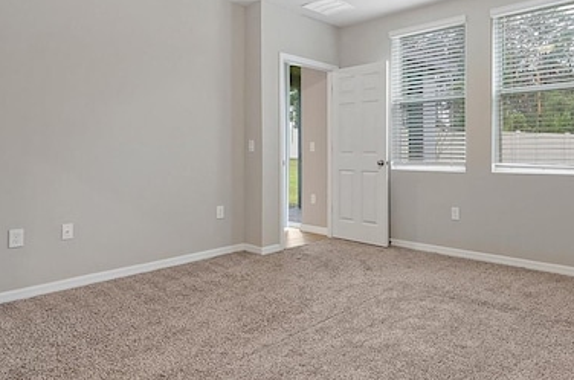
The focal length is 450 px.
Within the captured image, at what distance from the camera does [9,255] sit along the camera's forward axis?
359cm

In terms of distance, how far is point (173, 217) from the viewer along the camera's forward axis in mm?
4477

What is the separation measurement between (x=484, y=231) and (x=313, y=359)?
8.20 feet

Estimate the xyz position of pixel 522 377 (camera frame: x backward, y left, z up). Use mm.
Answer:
(-2011, -1094, -868)

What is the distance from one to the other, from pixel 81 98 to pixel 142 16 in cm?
91

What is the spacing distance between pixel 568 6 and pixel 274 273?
11.2 ft

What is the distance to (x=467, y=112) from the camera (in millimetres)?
4159

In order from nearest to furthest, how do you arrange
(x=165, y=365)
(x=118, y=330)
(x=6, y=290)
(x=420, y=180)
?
1. (x=165, y=365)
2. (x=118, y=330)
3. (x=6, y=290)
4. (x=420, y=180)

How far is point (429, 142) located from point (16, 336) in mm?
3694

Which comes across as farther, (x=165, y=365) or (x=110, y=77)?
(x=110, y=77)

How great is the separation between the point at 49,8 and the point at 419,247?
3.85 m

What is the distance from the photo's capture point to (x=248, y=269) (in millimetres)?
4217

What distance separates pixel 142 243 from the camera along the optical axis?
4.29 meters

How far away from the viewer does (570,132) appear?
3.49 m

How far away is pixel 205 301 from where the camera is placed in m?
3.39

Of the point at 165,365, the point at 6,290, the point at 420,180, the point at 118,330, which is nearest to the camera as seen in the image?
the point at 165,365

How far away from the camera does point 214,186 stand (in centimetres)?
477

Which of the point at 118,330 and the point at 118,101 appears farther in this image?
the point at 118,101

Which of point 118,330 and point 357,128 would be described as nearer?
point 118,330

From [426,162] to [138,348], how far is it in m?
3.24

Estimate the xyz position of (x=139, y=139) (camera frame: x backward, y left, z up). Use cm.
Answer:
(-419, 124, 45)

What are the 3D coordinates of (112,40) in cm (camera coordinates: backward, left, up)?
(-396, 140, 125)

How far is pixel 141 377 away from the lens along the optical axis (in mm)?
2303
